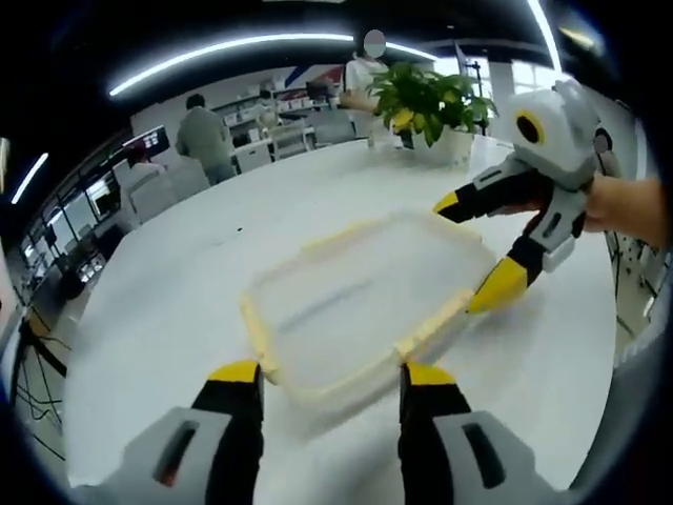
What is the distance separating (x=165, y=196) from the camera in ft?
3.053

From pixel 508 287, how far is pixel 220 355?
251 mm

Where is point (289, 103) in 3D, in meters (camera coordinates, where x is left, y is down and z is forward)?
(1.143, -4.161, 4.713)

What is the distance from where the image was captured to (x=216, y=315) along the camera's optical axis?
23.3 cm

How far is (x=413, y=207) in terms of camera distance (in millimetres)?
361

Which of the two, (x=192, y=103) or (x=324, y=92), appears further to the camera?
(x=324, y=92)

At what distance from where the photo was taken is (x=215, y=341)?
0.202 metres

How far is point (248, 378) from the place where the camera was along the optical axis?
82mm

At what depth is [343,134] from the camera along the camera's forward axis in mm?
2085

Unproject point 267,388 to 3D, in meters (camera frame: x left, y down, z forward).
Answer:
(0.054, 0.106, 0.157)

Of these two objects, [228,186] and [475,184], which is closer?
[475,184]

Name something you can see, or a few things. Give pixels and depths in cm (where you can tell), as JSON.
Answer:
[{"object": "white table", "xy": [168, 316], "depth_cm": 23.9}, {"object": "potted plant", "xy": [426, 100], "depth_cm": 42.4}, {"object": "clear plastic container", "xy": [358, 301]}]

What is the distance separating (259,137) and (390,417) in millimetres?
5168

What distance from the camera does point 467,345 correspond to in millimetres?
157

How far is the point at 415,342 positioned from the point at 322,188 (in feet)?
1.485

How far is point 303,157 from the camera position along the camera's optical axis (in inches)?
35.55

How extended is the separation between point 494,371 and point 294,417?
0.164 m

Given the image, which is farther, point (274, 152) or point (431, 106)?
point (274, 152)
